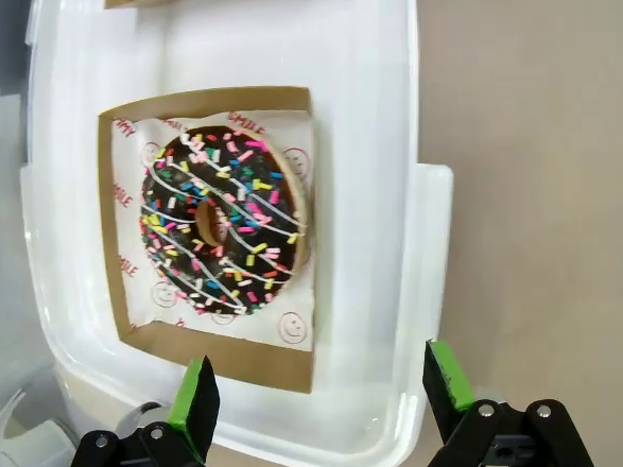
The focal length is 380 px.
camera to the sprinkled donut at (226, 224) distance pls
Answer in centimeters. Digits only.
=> 16.7
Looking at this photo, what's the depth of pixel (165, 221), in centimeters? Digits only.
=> 18.0
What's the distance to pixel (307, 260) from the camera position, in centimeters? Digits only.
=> 19.3
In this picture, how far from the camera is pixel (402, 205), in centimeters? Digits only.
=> 16.8
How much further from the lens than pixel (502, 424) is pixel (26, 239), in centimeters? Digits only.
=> 16.7
